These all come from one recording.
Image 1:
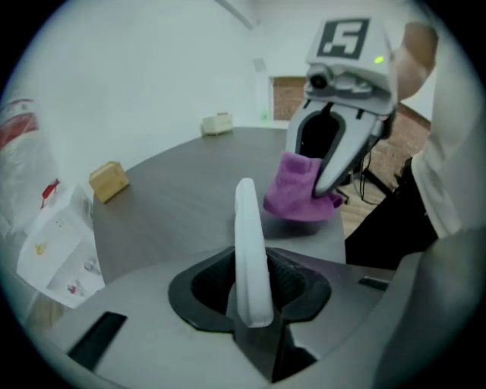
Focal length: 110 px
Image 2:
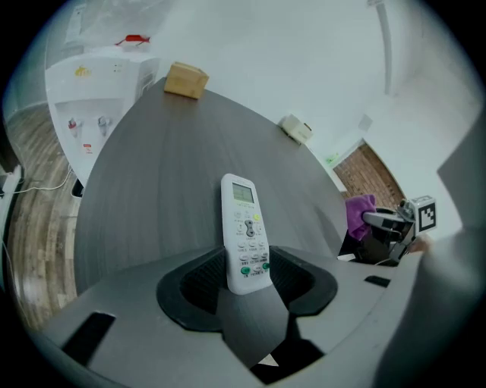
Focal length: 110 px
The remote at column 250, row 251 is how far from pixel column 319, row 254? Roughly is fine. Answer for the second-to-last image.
about 10 cm

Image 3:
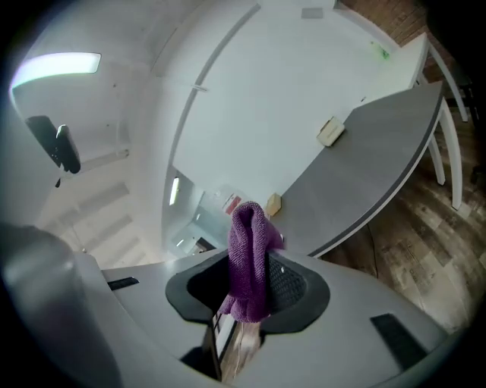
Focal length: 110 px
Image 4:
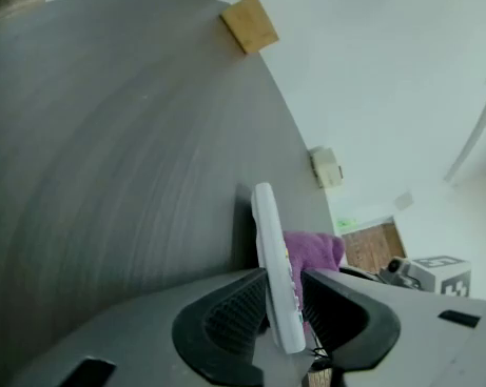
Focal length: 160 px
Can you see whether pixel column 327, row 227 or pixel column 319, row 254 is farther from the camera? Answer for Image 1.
pixel column 327, row 227

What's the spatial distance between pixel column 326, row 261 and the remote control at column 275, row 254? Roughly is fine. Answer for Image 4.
about 6 cm

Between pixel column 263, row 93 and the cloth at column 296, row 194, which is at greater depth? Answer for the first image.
pixel column 263, row 93

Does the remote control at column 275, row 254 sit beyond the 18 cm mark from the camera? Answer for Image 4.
nope

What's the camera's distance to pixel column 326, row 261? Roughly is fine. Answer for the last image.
about 13 cm

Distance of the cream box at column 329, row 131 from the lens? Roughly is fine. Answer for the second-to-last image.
about 63 cm

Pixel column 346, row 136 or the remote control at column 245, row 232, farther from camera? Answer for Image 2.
pixel column 346, row 136

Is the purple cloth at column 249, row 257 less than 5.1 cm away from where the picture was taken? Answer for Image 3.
nope

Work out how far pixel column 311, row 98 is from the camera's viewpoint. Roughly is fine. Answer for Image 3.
about 68 cm

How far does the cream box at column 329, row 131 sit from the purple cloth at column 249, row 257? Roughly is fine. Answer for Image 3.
about 91 cm

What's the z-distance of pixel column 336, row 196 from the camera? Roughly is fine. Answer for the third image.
about 40 cm

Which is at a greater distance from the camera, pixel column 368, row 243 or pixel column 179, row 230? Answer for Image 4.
pixel column 368, row 243

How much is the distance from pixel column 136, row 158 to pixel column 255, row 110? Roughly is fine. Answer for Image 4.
about 22 cm

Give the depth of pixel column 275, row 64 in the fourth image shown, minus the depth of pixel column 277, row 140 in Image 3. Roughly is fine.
-43 cm

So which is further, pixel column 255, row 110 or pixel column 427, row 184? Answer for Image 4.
pixel column 427, row 184

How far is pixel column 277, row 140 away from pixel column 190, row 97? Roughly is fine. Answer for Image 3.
about 99 cm

